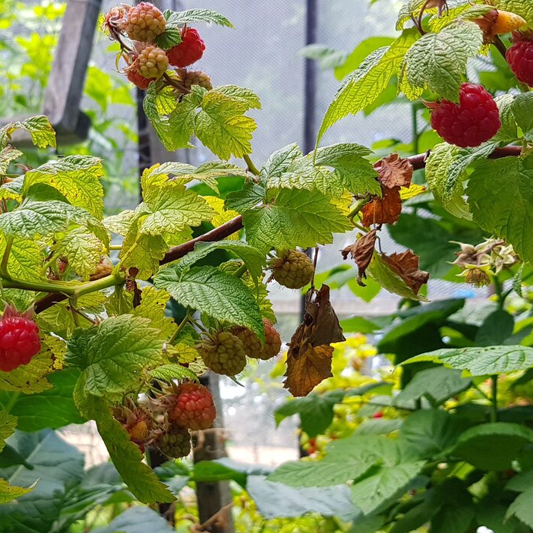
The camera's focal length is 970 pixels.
the withered brown leaf near (312, 344) observed depth (mm)	349
